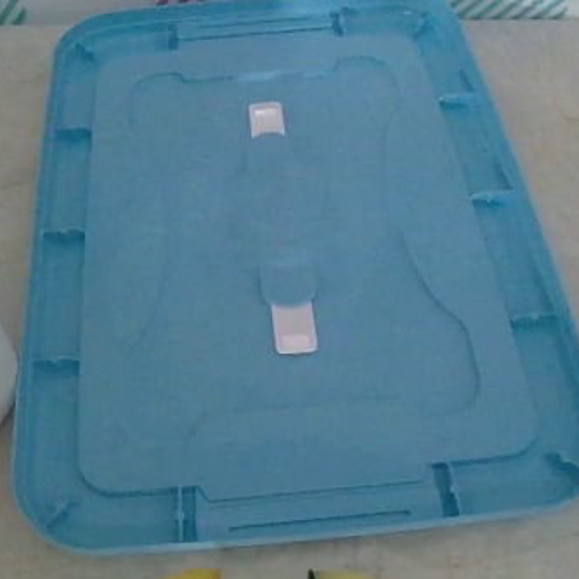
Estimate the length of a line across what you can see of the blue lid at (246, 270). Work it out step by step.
Actual span ≈ 24.7 cm
Opposite edges: (30, 289), (545, 245)
Apparent span = √((545 - 30)² + (289 - 245)²) = 517 px
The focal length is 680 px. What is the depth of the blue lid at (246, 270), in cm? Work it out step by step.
Distance from the camera = focal length · actual span / apparent span = 680 · 24.7 / 517 = 32.5 cm
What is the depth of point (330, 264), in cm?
33.3
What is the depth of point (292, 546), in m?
0.272
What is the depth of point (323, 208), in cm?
35.1
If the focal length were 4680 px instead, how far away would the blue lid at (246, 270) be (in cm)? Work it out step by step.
Distance from the camera = focal length · actual span / apparent span = 4680 · 24.7 / 517 = 223.6 cm
